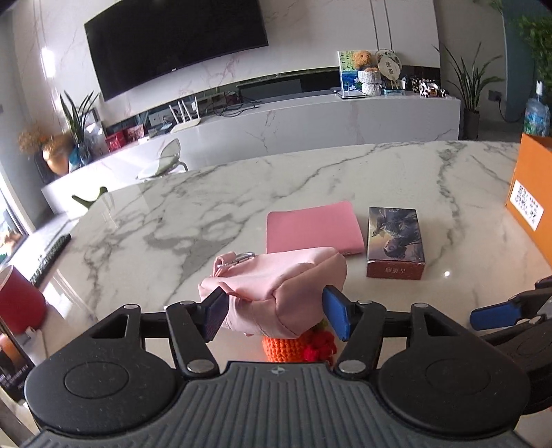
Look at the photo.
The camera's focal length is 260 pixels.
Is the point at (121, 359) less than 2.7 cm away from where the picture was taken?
no
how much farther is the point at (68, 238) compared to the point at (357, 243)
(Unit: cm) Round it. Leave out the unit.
17
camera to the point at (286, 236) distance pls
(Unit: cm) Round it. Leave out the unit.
27
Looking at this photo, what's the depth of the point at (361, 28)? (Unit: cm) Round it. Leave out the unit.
118
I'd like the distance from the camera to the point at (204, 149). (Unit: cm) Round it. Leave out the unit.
148
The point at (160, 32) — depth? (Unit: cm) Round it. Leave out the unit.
109
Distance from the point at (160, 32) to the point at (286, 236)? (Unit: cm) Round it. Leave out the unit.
163
